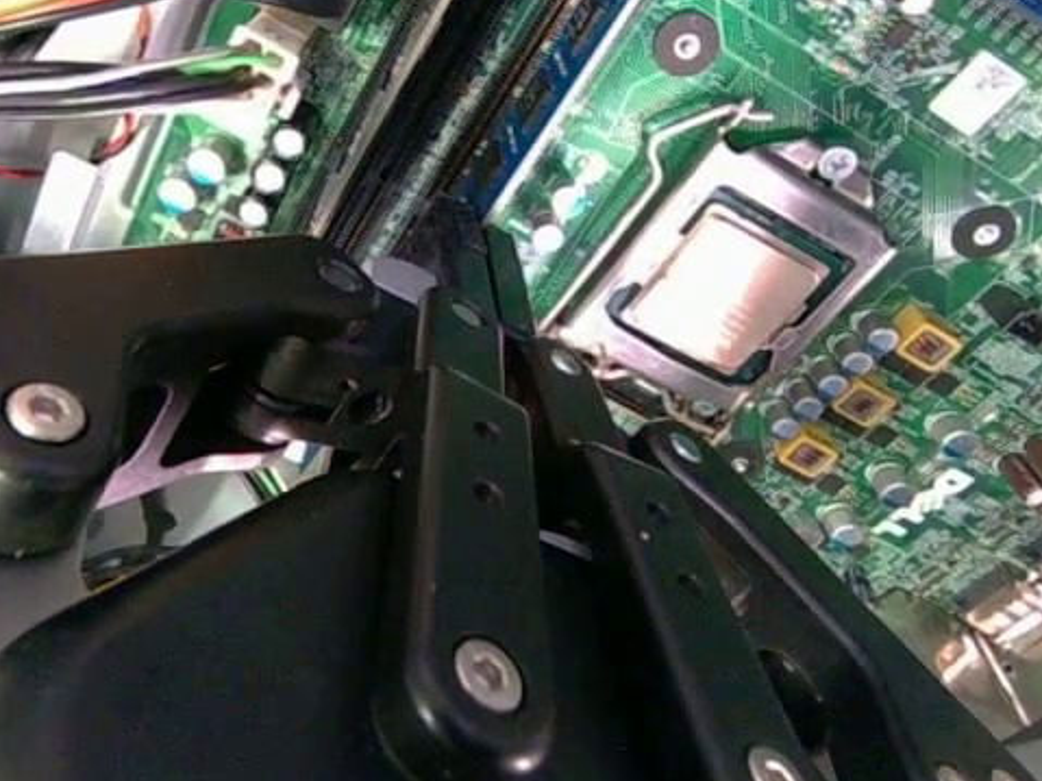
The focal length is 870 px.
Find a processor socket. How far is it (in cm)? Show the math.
Location: (732, 286)
Opposite edges: (677, 352), (774, 237)
Size in the image = sqrt((774 - 677)^2 + (352 - 237)^2) = 150 px
Actual size: about 3.2 cm
Depth = focal length * actual size / size in the image = 870 * 3.2 / 150 = 18.6 cm
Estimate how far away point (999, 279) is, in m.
0.180
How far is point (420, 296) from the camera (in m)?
0.129
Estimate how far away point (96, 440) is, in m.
0.074
